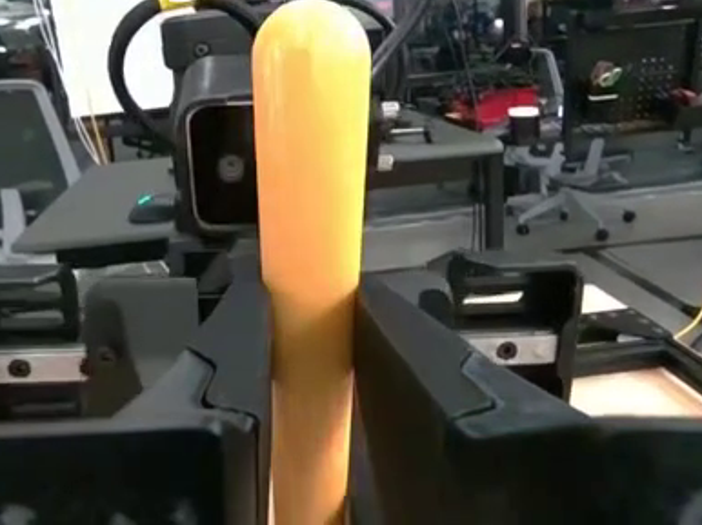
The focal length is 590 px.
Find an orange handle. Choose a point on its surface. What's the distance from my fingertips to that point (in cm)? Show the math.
Where the fingertips would meet: at (325, 296), depth ≈ 10.9 cm
Orange handle: at (311, 49), depth ≈ 8.3 cm
Ahead = object depth - fingertip depth = 8.3 - 10.9 = -2.6 cm
Right of the fingertips ≈ -0.4 cm
Down from the fingertips ≈ -3.9 cm
Distance = sqrt(ahead^2 + right^2 + down^2) = sqrt((-2.6)^2 + (-0.4)^2 + (-3.9)^2) = 4.7 cm
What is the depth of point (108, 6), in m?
2.80
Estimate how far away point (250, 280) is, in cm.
10.1
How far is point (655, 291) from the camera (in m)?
2.44
